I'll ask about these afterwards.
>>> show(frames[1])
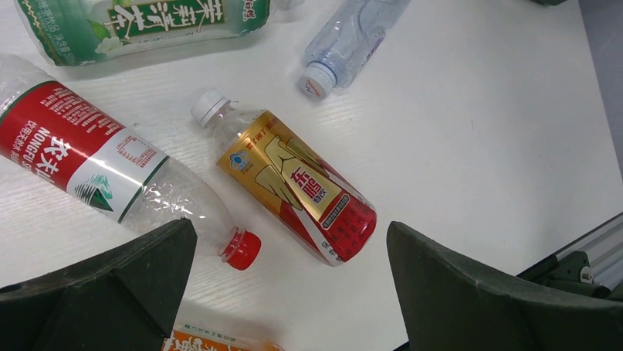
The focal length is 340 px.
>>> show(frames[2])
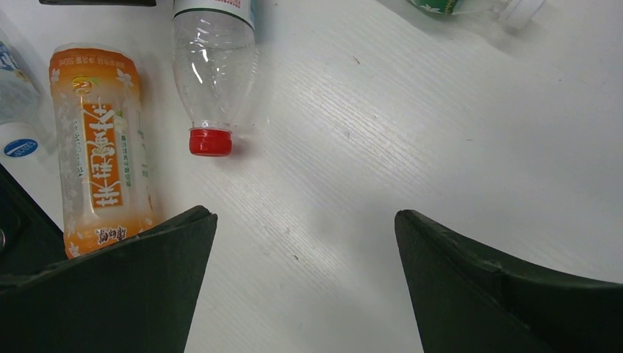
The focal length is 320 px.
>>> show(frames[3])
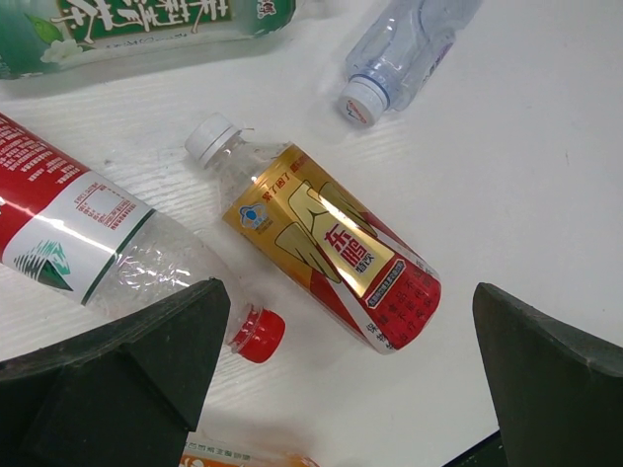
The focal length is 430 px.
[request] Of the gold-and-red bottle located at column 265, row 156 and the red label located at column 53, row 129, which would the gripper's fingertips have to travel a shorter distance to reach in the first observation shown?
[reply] The gold-and-red bottle
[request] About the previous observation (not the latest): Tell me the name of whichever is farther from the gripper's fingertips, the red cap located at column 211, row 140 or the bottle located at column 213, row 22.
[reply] The bottle
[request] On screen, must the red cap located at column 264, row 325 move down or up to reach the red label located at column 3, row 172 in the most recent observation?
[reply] Up
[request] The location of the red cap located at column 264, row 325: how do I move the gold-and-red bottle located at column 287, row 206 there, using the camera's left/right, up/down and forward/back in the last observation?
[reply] 1.7 cm to the left / 7.0 cm down / 1.7 cm forward
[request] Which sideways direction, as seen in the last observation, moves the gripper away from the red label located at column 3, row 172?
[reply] Right
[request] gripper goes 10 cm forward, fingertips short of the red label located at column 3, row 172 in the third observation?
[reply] No
